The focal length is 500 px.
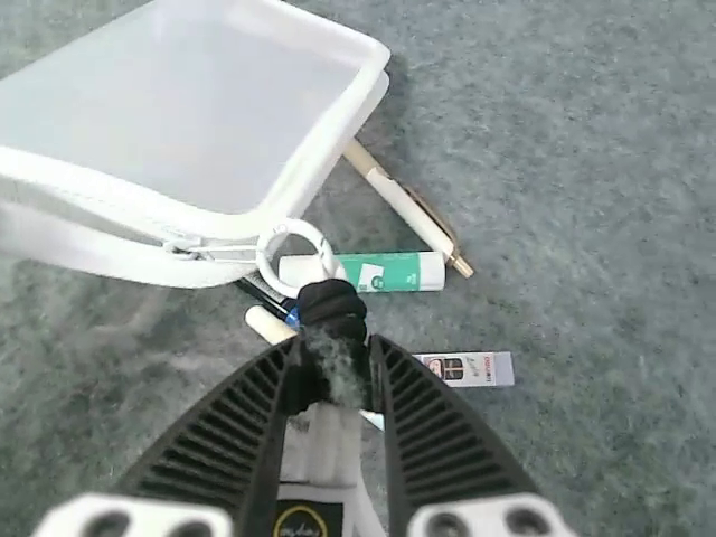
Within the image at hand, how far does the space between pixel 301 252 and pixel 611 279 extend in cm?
16.4

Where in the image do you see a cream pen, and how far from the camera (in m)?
[404,207], 0.273 m

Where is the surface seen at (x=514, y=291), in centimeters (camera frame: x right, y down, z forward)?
(7.6, 1.2, 26.2)

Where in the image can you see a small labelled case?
[458,367]

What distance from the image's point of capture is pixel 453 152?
291mm

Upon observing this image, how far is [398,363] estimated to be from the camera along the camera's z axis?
11.9 cm

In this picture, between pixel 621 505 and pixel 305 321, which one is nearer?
pixel 305 321

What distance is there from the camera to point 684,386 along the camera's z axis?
0.808 ft

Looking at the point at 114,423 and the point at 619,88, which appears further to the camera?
the point at 619,88

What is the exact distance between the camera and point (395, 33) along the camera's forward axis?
322mm

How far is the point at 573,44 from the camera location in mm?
319

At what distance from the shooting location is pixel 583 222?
0.277 meters

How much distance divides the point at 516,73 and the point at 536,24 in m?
0.043

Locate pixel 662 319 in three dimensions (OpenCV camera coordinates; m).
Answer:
(0.150, 0.026, 0.258)

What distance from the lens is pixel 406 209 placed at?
272mm

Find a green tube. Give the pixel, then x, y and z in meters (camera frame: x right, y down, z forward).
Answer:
[364, 273], at (-0.002, 0.002, 0.247)

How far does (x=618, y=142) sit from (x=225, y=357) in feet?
0.821

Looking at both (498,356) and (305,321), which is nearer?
(305,321)

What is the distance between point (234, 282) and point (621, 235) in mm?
208

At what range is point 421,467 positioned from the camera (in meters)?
0.090
